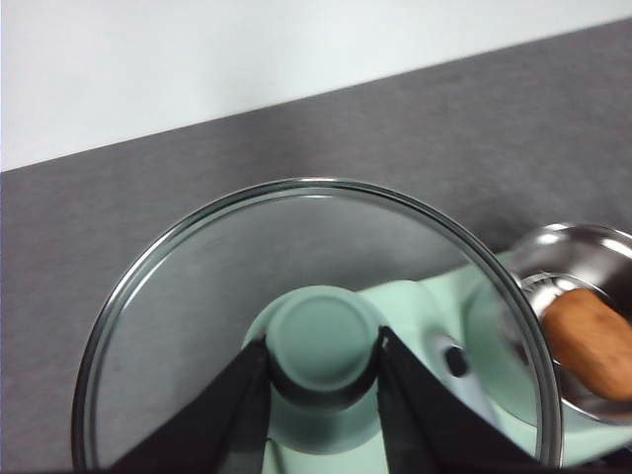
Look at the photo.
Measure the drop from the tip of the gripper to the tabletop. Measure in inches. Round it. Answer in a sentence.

I'd estimate 13 inches.

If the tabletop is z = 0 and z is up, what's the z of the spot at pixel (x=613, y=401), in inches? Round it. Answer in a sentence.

It's 5 inches up.

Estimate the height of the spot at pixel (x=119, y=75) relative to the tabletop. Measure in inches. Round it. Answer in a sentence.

Its height is 4 inches.

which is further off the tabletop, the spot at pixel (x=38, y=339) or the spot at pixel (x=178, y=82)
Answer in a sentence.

It's the spot at pixel (x=178, y=82).

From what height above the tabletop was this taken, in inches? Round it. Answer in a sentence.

It's 18 inches up.

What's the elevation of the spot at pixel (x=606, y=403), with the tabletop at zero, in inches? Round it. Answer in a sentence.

Its height is 5 inches.

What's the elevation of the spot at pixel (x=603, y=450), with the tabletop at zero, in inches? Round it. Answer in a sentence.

Its height is 2 inches.

